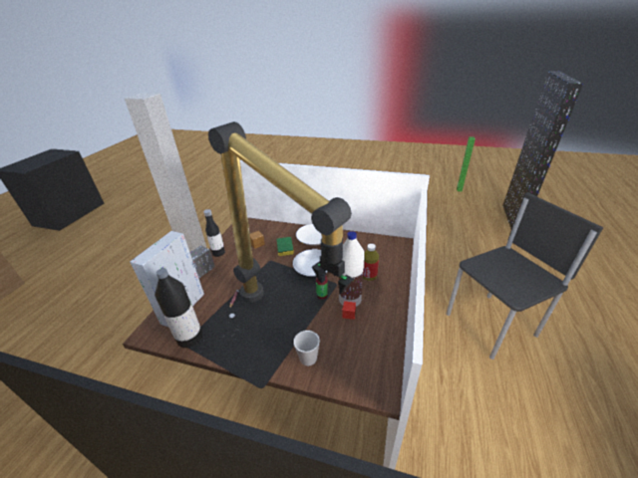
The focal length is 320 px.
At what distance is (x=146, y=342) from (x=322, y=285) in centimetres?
65.4

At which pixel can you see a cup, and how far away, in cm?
(307, 344), 105.5 cm

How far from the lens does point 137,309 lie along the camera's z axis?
2394mm

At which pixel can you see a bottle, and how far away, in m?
[213, 235], 1.439 m

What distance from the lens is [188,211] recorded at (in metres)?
2.674

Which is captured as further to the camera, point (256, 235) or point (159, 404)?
point (256, 235)

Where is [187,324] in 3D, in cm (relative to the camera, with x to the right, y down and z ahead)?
(-42.9, 27.9, 104.9)

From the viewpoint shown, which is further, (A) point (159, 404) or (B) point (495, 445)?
(B) point (495, 445)

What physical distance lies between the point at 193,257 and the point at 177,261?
8.42 inches

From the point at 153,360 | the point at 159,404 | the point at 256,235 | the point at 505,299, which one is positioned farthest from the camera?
the point at 153,360

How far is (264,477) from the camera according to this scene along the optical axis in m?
0.652

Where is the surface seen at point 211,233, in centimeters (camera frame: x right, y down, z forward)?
(-47.8, -2.4, 143.0)

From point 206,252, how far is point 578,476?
1.954 m

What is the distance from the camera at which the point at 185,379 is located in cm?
191.5

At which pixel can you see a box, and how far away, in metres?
(175,264), 1.130 metres

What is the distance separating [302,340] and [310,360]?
0.070m

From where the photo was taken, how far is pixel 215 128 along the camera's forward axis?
0.850m

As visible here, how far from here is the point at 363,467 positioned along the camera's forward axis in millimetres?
514

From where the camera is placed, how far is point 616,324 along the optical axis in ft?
6.986

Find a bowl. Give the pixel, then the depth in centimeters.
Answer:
(309,235), 161.6 centimeters

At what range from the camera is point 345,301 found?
119.0 cm
